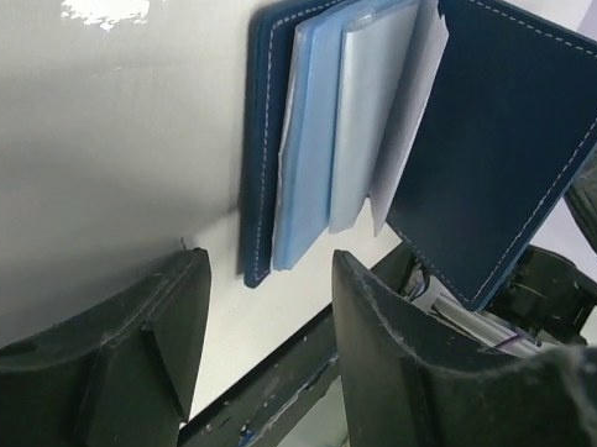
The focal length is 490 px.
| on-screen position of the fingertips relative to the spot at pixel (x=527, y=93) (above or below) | below |
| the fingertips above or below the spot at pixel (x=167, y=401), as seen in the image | above |
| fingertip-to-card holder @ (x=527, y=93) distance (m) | 0.095 |
